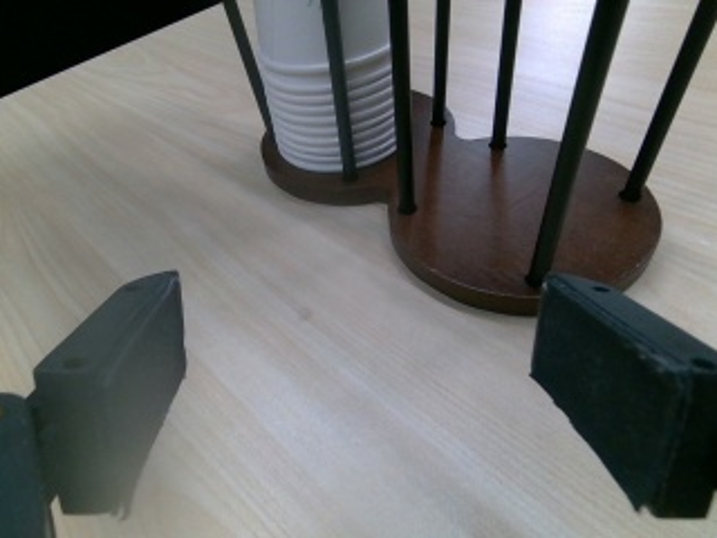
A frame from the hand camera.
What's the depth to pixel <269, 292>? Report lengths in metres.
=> 0.206 metres
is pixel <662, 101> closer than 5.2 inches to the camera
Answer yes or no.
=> no
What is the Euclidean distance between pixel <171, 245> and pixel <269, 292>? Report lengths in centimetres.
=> 6.6 centimetres
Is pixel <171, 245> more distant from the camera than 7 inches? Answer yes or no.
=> yes
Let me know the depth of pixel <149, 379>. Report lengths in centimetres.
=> 7.8 centimetres
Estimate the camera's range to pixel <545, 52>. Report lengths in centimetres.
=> 33.7 centimetres
